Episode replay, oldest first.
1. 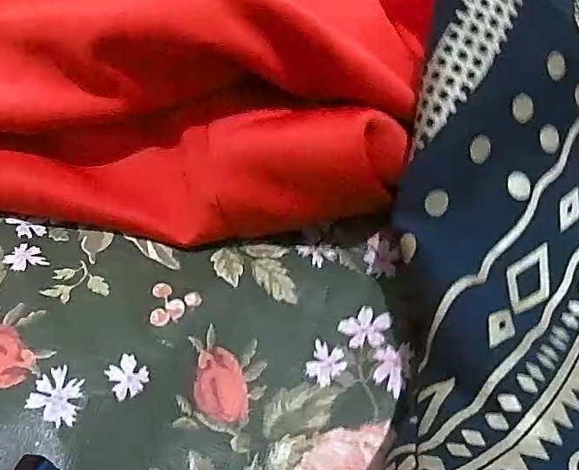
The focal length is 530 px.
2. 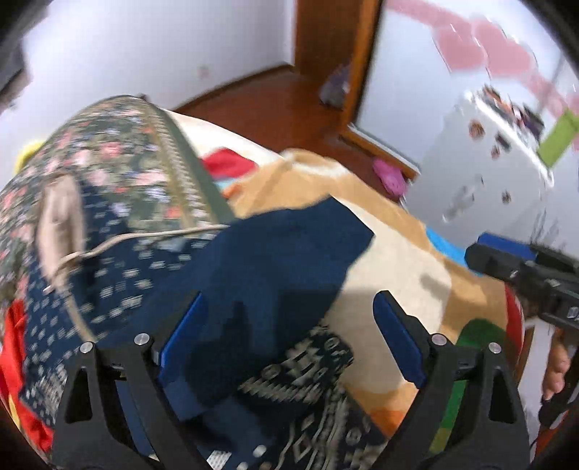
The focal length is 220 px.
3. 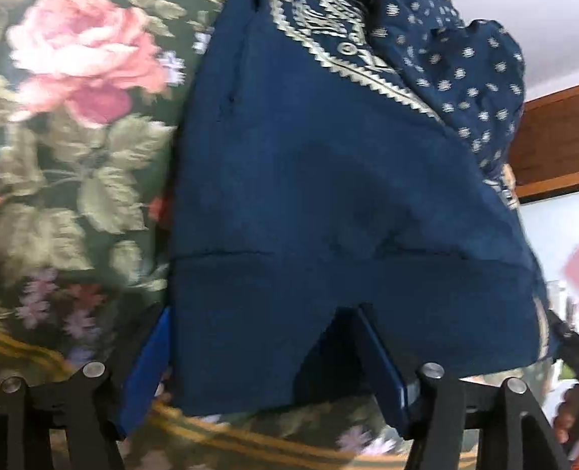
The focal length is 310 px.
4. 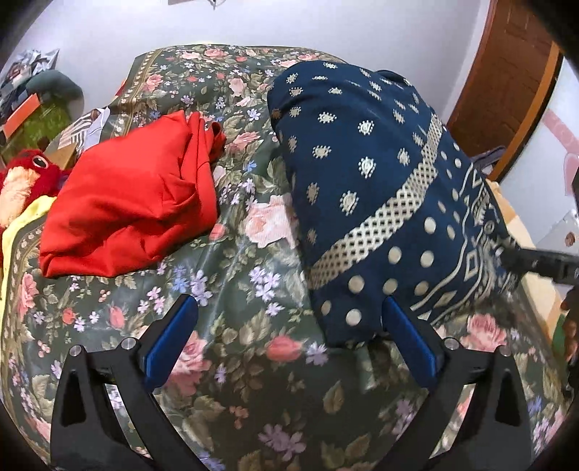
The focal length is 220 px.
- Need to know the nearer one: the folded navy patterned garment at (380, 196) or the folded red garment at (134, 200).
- the folded navy patterned garment
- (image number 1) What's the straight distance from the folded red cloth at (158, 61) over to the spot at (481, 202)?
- 3.9 inches
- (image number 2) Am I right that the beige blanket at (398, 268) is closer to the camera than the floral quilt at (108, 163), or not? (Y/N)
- Y
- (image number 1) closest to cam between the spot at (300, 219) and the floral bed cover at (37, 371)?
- the floral bed cover at (37, 371)
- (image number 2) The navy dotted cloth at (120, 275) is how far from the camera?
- 6.8 inches
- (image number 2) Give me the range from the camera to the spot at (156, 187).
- 10.7 inches
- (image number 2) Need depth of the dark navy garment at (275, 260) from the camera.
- 7.6 inches
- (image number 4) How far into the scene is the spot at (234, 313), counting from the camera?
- 5.7 inches
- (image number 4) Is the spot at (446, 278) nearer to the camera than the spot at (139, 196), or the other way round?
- the spot at (446, 278)
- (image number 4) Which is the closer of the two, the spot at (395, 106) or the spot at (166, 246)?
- the spot at (395, 106)
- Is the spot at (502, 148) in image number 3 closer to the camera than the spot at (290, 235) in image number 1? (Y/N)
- N
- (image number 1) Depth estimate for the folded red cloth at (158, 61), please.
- 5.6 inches
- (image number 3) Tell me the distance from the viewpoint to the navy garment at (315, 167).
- 5.2 inches
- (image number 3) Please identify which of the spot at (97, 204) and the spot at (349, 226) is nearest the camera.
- the spot at (97, 204)
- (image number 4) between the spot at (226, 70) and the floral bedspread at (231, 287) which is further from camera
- the spot at (226, 70)
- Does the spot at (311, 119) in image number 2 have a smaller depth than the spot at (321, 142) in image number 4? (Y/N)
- N
